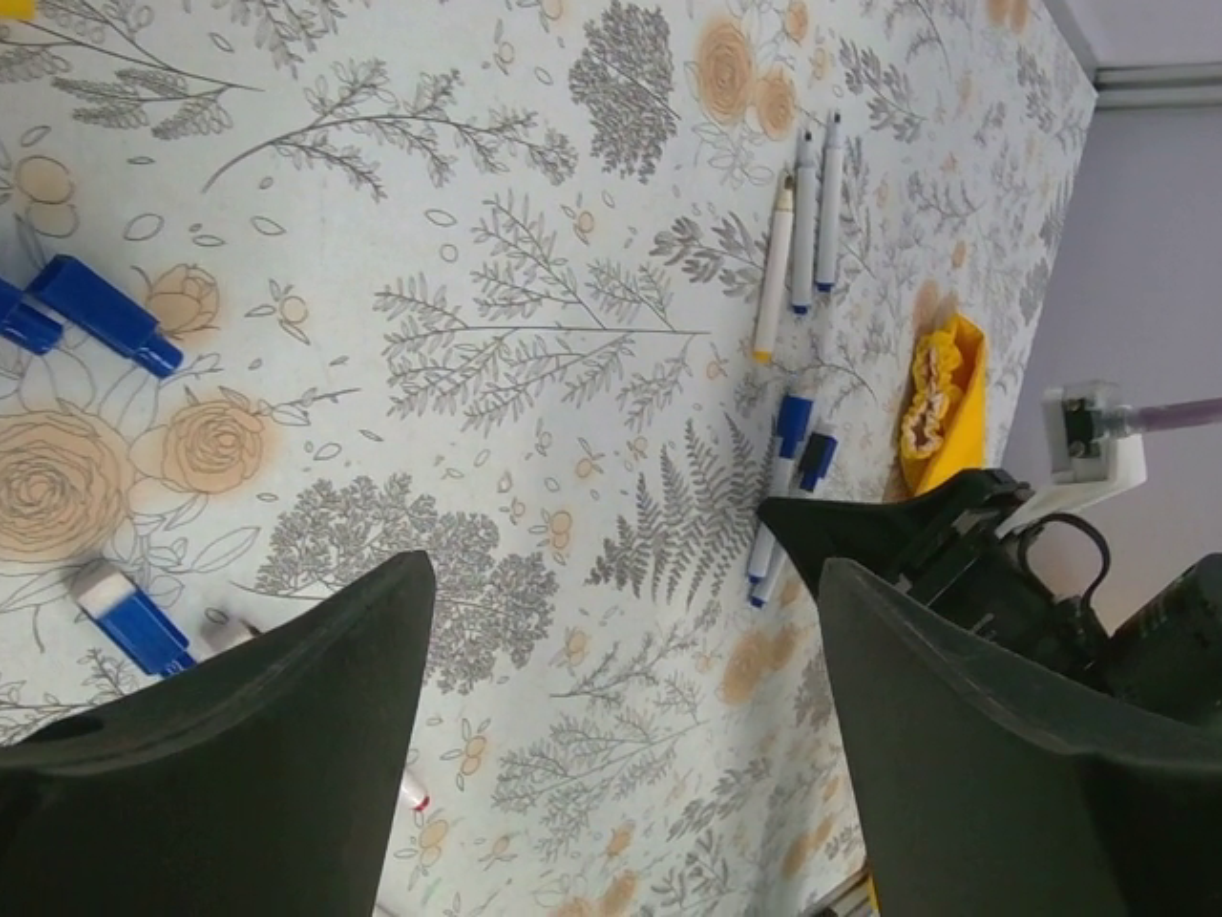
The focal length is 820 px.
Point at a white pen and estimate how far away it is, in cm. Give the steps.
Location: (764, 344)
Edges: (761, 362), (790, 177)
Size in the image = √((790 - 761)² + (362 - 177)²) = 187 px
Physical size ≈ 9.0 cm
Depth = focal length · physical size / size in the image = 820 · 9.0 / 187 = 39.5 cm
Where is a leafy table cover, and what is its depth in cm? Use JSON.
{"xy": [421, 199], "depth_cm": 25.4}
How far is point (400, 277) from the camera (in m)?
0.26
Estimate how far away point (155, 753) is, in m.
0.06
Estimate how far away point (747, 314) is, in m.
0.40
